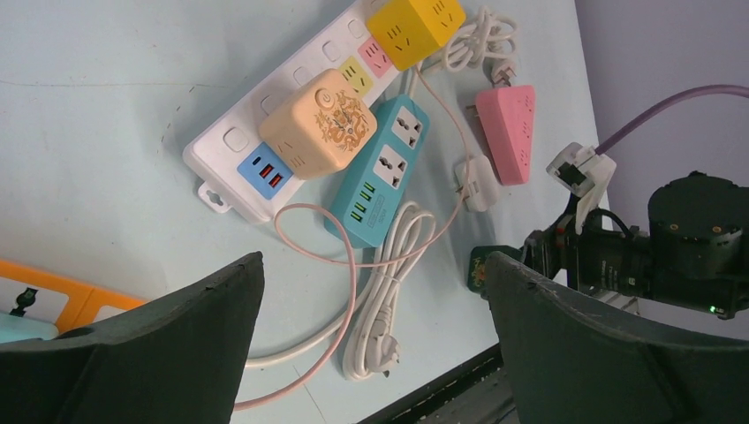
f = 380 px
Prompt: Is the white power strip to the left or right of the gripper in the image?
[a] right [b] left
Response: b

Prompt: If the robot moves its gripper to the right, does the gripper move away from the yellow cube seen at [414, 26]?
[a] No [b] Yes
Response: a

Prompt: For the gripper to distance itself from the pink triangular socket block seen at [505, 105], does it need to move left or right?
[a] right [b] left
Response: b

